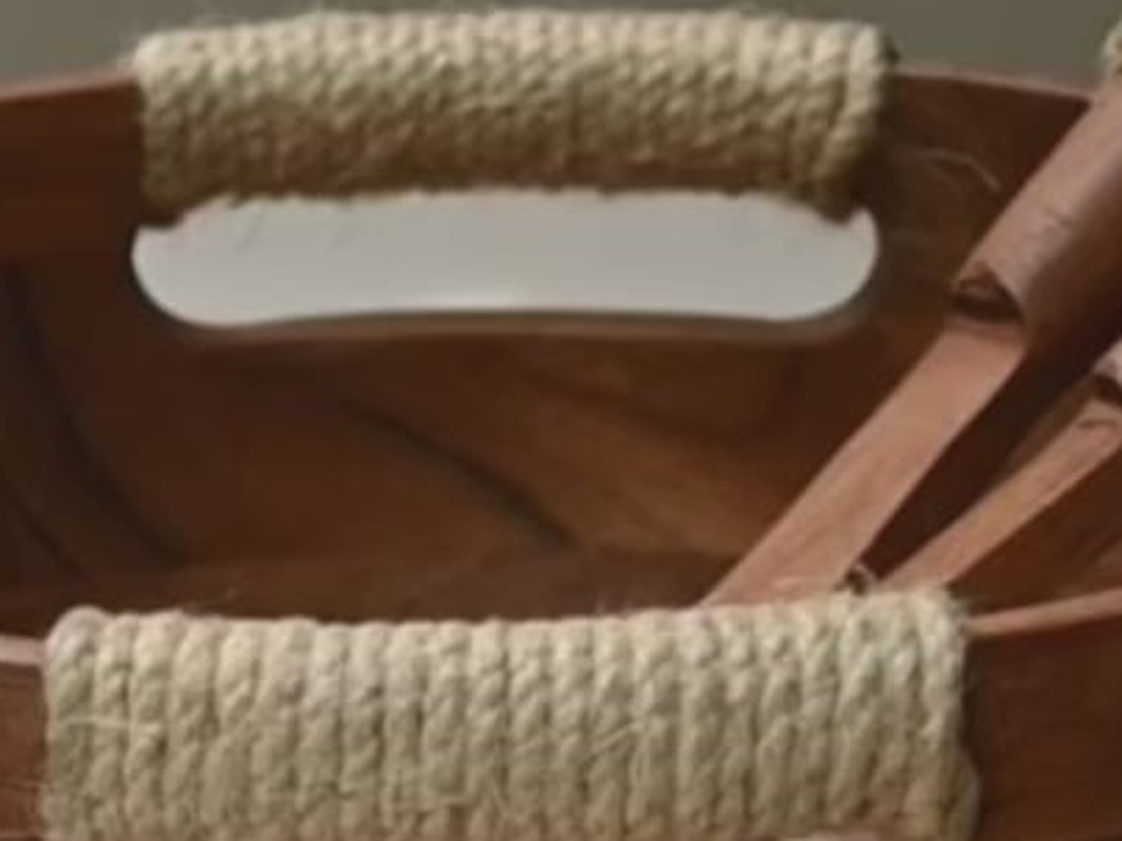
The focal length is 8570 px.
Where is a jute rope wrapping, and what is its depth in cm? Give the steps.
Location: (515, 736)
Opposite edges: (45, 736), (965, 714)
Size in the image = √((965 - 45)² + (736 - 714)²) = 920 px
True size ≈ 9.3 cm
Distance from the camera = focal length · true size / size in the image = 8570 · 9.3 / 920 = 86.6 cm
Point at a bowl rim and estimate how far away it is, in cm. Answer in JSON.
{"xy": [4, 673], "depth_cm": 87.3}
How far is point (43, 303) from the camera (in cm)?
113.1
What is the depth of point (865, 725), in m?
0.864
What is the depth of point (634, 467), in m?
1.147
